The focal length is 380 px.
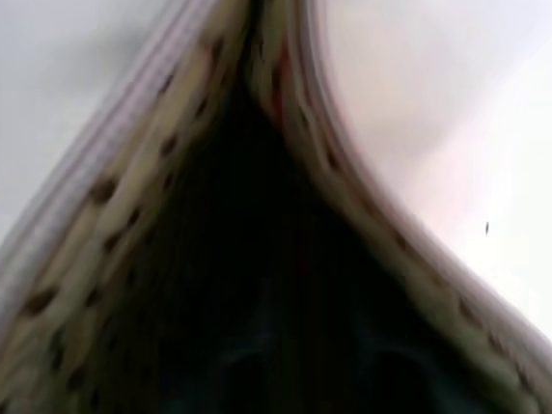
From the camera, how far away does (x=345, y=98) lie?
0.17 meters

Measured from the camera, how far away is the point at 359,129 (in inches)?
6.81

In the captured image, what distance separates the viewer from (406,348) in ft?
0.18

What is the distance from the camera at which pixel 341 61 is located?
0.17m
